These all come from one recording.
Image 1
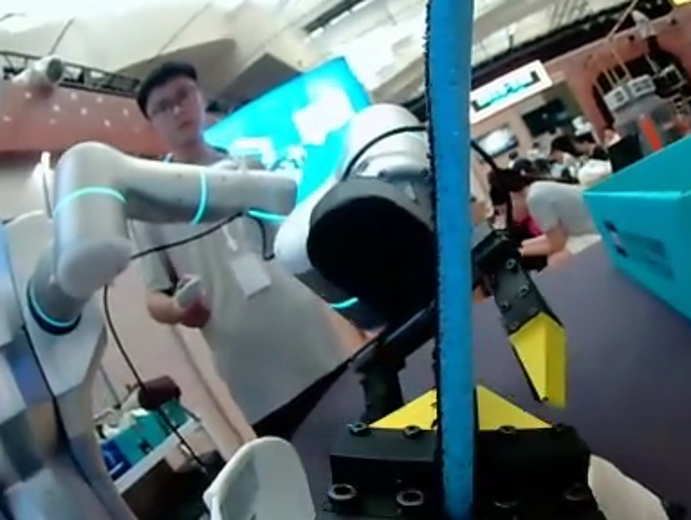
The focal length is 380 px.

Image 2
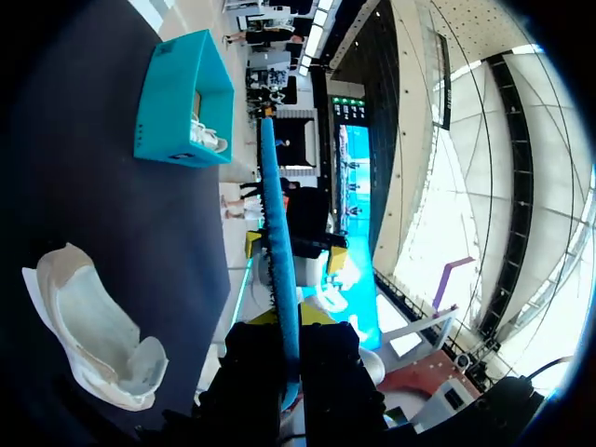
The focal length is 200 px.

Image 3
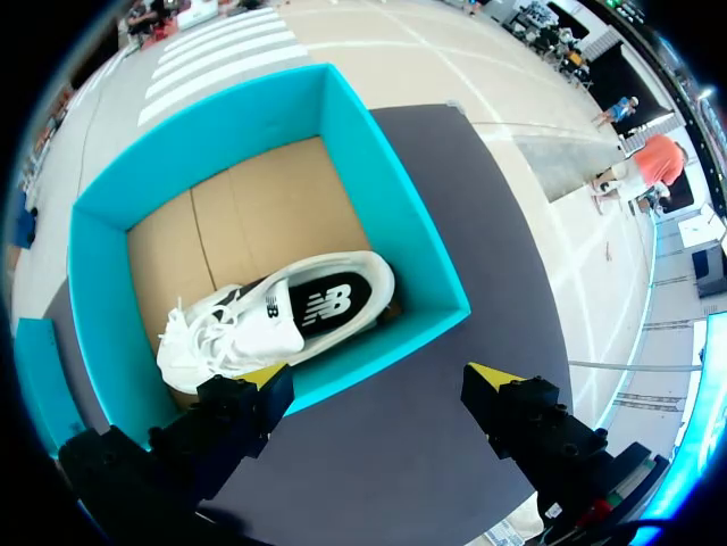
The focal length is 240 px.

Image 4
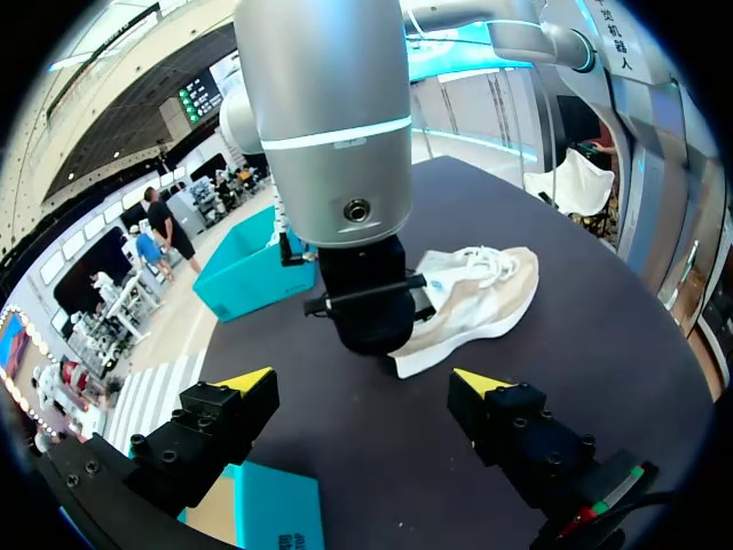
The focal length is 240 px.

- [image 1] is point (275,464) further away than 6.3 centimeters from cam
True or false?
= True.
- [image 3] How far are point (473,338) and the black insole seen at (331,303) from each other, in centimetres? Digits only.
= 22.1
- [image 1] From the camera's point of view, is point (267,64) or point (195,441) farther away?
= point (267,64)
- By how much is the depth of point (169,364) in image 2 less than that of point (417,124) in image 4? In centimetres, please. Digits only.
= 476.5
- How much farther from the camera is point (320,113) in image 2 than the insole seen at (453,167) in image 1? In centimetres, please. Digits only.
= 672.5
